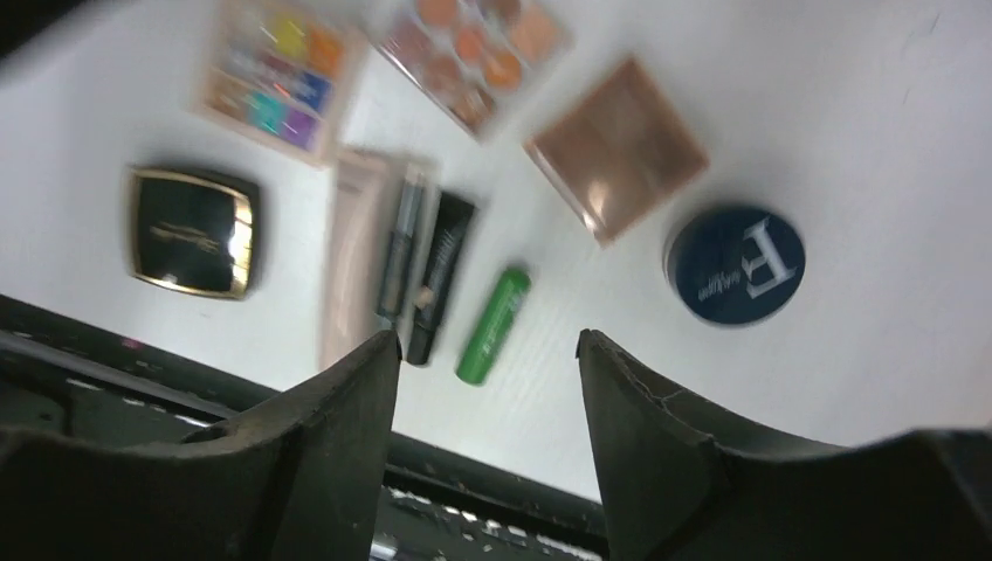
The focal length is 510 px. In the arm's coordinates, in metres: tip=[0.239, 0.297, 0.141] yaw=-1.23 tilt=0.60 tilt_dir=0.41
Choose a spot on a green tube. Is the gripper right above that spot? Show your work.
Green tube: at (511, 289)
Going straight down, the gripper lands at: (501, 245)
Error right in the image ~ 0.005 m
Error up in the image ~ -0.021 m
Image right, in the arm's axes = (cos(yaw), sin(yaw)) = (cos(-1.23), sin(-1.23)) = (0.334, -0.942)
Image up, in the arm's axes = (-sin(yaw), cos(yaw)) = (0.942, 0.334)
Move = error right * image right + error up * image up = 0.005 * (0.334, -0.942) + (-0.021) * (0.942, 0.334) = (-0.018, -0.012) m
New position = tip + move = (0.239, 0.297) + (-0.018, -0.012) = (0.221, 0.285) m
Distance to move = sqrt((-0.018)**2 + (-0.012)**2) = 0.022 m
Lined up (within 0.02 m)? 0.022 >= 0.02, so no
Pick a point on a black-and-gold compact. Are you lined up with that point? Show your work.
Black-and-gold compact: at (194, 221)
Going straight down, the gripper lands at: (501, 245)
Error right in the image ~ -0.158 m
Error up in the image ~ 0.015 m
Image right, in the arm's axes = (cos(yaw), sin(yaw)) = (cos(-1.23), sin(-1.23)) = (0.334, -0.942)
Image up, in the arm's axes = (-sin(yaw), cos(yaw)) = (0.942, 0.334)
Move = error right * image right + error up * image up = -0.158 * (0.334, -0.942) + 0.015 * (0.942, 0.334) = (-0.039, 0.154) m
New position = tip + move = (0.239, 0.297) + (-0.039, 0.154) = (0.200, 0.451) m
Distance to move = sqrt((-0.039)**2 + 0.154**2) = 0.159 m
Lined up (within 0.02 m)? 0.159 >= 0.02, so no
